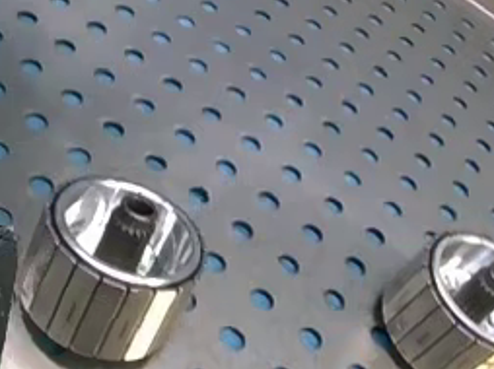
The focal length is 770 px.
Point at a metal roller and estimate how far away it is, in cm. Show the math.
Pixel: (111, 265)
Opposite edges: (32, 239), (185, 301)
Size in the image = sqrt((185 - 32)**2 + (301 - 239)**2) = 165 px
Real size ~ 3.4 cm
Distance from the camera = focal length * real size / size in the image = 770 * 3.4 / 165 = 15.9 cm
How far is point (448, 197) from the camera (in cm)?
25.0
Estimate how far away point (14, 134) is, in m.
0.199
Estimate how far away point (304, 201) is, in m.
0.224
